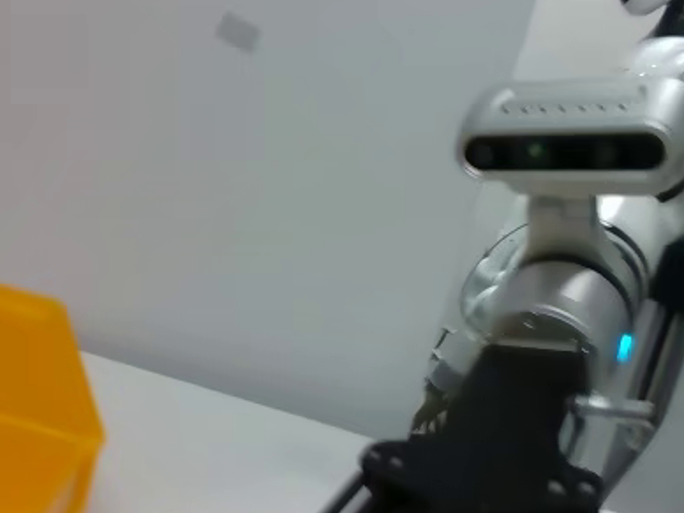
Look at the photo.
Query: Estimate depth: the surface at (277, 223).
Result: The depth is 31.7in.
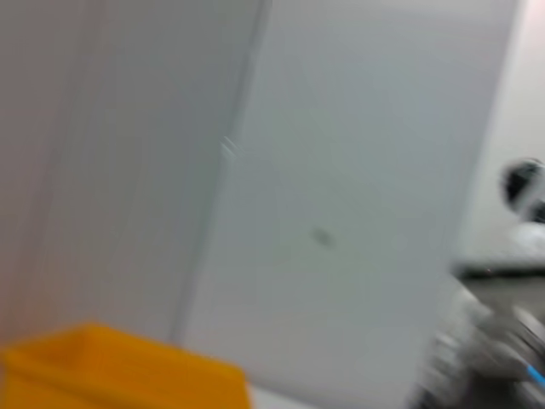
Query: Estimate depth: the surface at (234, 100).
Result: The depth is 32.2in.
